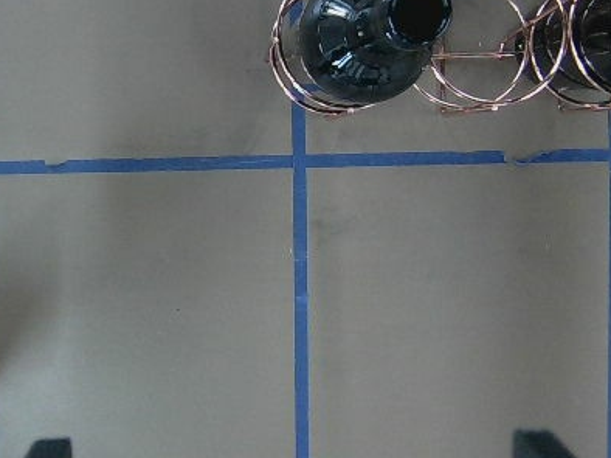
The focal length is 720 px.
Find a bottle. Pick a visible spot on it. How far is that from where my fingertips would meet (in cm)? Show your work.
Where the fingertips would meet: at (287, 444), depth ~ 16.0 cm
Bottle: at (346, 59), depth ~ 36.1 cm
Forward = object depth - fingertip depth = 36.1 - 16.0 = 20.1 cm
Right of the fingertips ~ 4.4 cm
Down from the fingertips ~ -12.0 cm
Straight-line distance = sqrt(forward**2 + right**2 + down**2) = sqrt(20.1**2 + 4.4**2 + (-12.0)**2) = 23.8 cm
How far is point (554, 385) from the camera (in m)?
0.54
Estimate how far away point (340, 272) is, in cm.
54.1
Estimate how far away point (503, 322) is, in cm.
54.3
